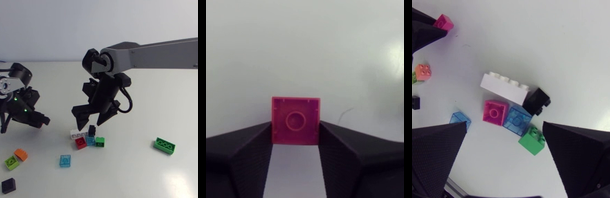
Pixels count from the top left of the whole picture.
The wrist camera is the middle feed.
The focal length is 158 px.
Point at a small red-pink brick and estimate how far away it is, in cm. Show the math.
Position in the image: (296, 115)
Endpoints: (272, 120), (318, 121)
Span in pixels = √((318 - 272)² + (121 - 120)²) = 46 px
True span ≈ 3.0 cm
Depth = focal length × true span / span in pixels = 158 × 3.0 / 46 = 10.3 cm
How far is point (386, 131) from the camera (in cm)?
14.0
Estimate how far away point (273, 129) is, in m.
0.097
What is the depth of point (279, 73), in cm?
15.5
